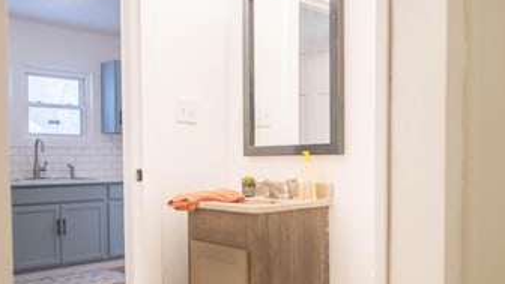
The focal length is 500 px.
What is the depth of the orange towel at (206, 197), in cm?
212.5
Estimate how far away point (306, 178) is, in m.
2.21
